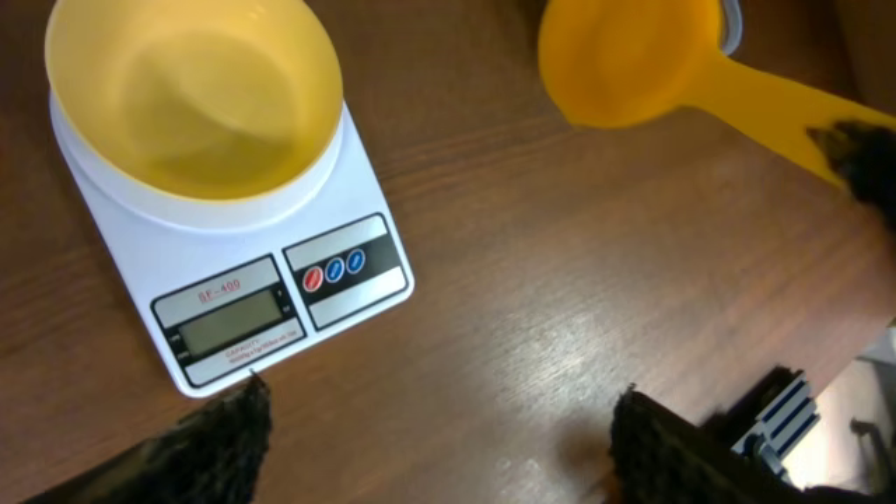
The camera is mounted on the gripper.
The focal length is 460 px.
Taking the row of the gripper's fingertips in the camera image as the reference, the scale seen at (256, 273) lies above it.
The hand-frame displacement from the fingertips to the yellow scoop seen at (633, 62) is 70 millimeters right, 62 millimeters up and 113 millimeters forward.
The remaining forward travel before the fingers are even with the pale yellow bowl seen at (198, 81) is 187 millimeters.
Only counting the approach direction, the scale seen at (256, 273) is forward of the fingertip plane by 163 millimeters.
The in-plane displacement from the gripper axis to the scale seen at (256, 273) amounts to 112 millimeters left and 56 millimeters down.
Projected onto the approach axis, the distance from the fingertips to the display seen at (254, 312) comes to 153 millimeters.
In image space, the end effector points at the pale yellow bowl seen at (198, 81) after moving up.
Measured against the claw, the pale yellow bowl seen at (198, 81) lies left.
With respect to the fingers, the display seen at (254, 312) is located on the left.
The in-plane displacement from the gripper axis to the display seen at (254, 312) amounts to 114 millimeters left and 77 millimeters down.
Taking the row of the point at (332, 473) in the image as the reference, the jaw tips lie above it.
